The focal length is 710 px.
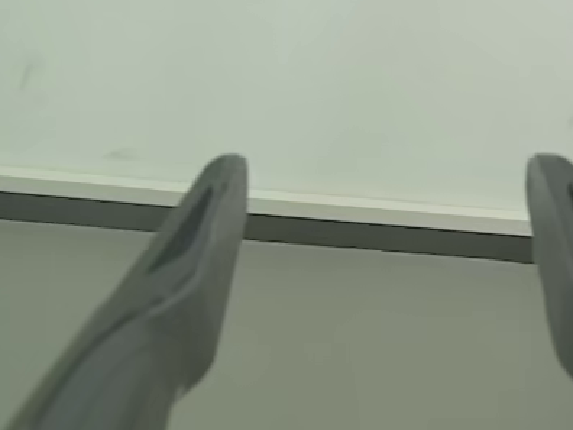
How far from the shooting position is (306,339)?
728mm

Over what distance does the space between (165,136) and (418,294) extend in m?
0.324

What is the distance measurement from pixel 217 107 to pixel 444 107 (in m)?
0.234

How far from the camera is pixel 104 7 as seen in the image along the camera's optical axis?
670 mm

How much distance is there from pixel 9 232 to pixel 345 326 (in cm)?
38.1

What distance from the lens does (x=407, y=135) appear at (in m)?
0.725

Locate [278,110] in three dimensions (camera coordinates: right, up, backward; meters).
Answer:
(-0.004, 0.109, -0.721)

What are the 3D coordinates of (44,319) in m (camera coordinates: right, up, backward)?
(-0.231, -0.099, -0.728)

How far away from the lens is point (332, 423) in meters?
0.656

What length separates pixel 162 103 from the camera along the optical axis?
0.726 metres

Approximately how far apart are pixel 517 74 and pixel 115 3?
39.7 cm

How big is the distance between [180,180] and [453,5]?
34.6 cm

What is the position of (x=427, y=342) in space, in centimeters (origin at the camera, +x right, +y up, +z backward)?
(15.1, -13.2, -73.0)

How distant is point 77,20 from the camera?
68.0cm

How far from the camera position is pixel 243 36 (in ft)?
2.215

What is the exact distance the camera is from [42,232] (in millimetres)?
813

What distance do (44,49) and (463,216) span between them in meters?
0.469

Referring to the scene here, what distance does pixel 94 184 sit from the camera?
0.785m
